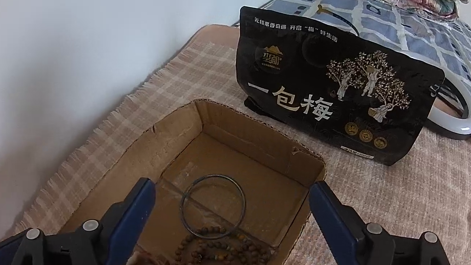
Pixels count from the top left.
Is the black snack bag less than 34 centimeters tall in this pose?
Yes
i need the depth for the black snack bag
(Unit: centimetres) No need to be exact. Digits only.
21
